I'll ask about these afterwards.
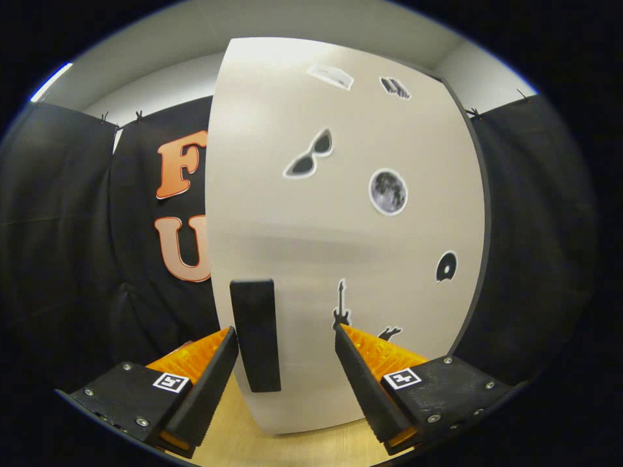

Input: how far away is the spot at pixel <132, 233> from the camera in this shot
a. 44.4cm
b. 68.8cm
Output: b
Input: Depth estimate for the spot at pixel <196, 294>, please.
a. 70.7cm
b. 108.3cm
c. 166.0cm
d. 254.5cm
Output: a
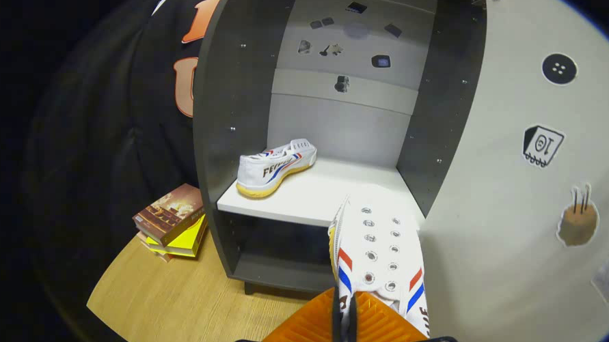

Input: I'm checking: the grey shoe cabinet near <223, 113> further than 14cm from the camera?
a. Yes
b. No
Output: a
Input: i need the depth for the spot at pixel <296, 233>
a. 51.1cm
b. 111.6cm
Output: a
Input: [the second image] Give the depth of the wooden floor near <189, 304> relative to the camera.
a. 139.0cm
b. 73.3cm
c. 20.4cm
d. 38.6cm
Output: d
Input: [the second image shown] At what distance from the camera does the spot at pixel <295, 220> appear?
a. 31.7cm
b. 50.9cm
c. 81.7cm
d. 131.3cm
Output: a
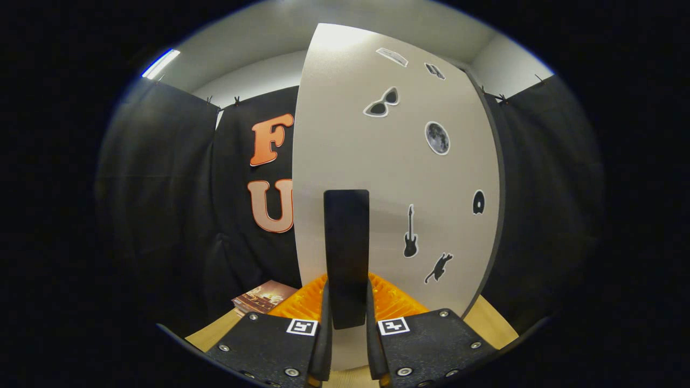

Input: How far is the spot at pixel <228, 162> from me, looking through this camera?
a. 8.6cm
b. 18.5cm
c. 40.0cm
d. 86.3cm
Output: d
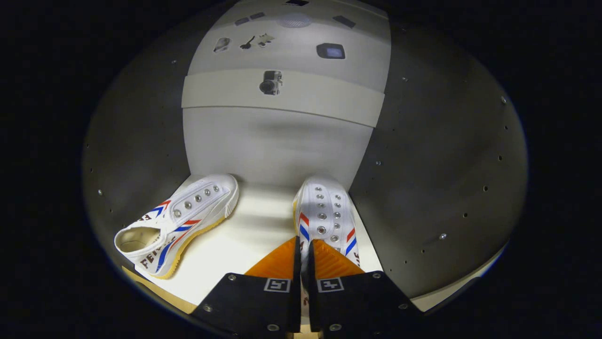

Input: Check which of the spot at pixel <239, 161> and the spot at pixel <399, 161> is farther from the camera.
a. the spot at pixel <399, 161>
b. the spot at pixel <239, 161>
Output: b
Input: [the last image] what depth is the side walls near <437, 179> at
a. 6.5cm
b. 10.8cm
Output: b
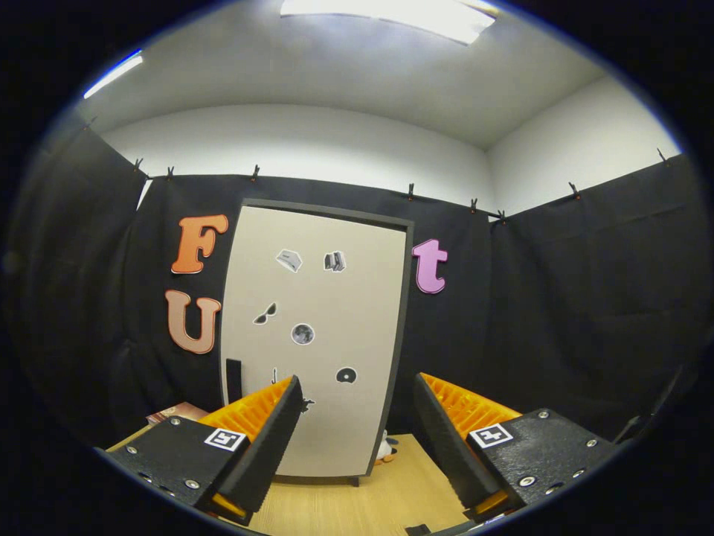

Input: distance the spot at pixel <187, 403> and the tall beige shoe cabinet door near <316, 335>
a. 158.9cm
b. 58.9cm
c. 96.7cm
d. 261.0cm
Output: c
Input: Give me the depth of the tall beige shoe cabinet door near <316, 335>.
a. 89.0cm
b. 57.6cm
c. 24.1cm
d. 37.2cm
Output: d
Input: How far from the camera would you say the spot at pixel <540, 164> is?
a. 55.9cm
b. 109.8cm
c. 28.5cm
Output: b
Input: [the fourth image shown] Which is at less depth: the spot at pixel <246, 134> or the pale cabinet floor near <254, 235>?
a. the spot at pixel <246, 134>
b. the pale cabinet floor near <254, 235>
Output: b
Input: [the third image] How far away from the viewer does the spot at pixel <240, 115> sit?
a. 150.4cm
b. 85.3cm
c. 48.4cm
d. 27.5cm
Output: b
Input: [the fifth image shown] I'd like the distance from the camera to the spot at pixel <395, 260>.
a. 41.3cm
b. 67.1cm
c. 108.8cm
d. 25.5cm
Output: a
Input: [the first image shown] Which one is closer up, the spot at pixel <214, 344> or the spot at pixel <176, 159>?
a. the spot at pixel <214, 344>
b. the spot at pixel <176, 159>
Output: a
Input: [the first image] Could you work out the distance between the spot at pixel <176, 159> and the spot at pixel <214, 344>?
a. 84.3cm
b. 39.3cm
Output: a
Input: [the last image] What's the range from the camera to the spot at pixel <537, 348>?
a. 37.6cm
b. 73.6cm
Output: b
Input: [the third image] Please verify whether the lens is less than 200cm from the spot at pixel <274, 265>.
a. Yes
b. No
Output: a
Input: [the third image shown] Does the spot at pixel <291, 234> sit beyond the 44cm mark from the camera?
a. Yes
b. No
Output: a
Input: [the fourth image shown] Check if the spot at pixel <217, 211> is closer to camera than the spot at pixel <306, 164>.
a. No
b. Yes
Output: b
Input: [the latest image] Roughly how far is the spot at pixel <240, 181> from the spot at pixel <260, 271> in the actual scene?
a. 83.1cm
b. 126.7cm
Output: a
